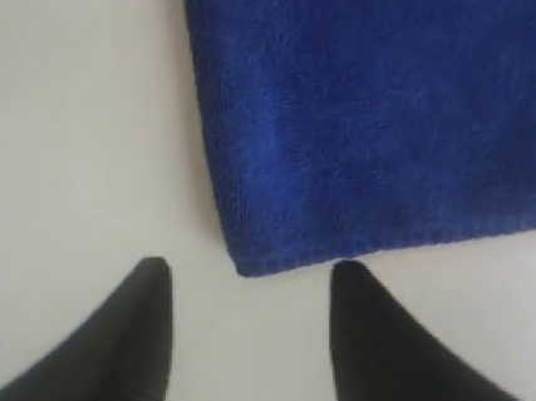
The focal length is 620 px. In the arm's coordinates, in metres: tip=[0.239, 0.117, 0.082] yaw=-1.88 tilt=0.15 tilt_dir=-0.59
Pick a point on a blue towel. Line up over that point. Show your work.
Blue towel: pixel (422, 40)
Spot straight below the gripper: (234, 193)
Offset right in the image: about 0.058 m
Offset up in the image: about 0.049 m
Image right, in the arm's axes = (cos(yaw), sin(yaw)) = (cos(-1.88), sin(-1.88)) = (-0.304, -0.953)
Image up, in the arm's axes = (-sin(yaw), cos(yaw)) = (0.953, -0.304)
Move = offset right * image right + offset up * image up = 0.058 * (-0.304, -0.953) + 0.049 * (0.953, -0.304) = (0.029, -0.070) m
New position = tip + move = (0.239, 0.117) + (0.029, -0.070) = (0.268, 0.047) m
Length of the move = sqrt(0.029^2 + (-0.070)^2) = 0.076 m
Lined up to begin with (within 0.02 m)? 0.076 >= 0.02, so no
